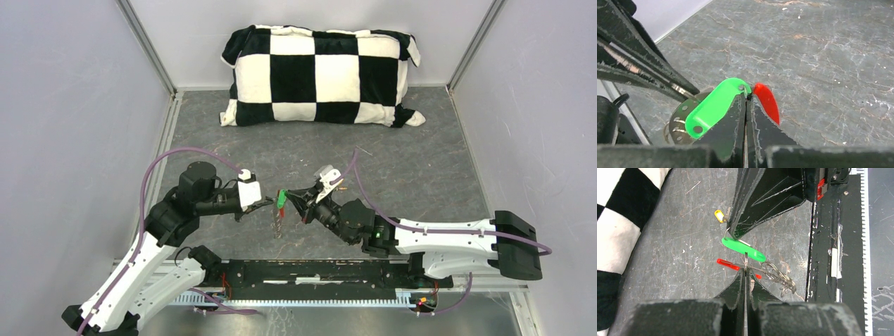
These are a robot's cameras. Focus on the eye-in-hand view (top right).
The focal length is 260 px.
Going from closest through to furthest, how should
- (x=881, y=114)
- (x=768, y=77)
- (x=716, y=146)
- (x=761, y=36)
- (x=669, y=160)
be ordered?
(x=669, y=160) → (x=716, y=146) → (x=881, y=114) → (x=768, y=77) → (x=761, y=36)

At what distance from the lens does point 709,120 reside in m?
0.15

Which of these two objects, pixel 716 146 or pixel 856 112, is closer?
pixel 716 146

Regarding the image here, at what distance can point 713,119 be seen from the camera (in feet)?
0.51

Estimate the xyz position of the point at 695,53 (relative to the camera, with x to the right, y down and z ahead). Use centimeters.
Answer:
(-10.7, -6.6, 56.0)

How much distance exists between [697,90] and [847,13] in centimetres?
43.6

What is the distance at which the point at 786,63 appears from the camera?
18.73 inches

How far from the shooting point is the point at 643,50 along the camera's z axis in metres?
0.15

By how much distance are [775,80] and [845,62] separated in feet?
0.41

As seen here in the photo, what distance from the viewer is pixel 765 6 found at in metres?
0.59

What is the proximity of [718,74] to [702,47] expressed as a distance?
9.6cm

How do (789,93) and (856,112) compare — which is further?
(789,93)

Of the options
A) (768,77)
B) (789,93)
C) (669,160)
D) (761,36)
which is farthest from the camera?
(761,36)

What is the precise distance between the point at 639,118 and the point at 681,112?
36.9 centimetres

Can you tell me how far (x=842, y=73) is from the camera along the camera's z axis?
1.413ft

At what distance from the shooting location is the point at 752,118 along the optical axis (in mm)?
105

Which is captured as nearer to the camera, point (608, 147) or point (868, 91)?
point (608, 147)

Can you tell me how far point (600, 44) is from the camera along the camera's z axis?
0.14 metres

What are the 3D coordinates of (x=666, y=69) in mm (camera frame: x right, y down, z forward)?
(-47, -9, 157)

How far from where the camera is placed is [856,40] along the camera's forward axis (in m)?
0.46

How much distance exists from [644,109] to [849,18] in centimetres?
43.7

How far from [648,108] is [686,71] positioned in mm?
102

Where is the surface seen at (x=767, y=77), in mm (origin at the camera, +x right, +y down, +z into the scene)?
(40, -13, 469)
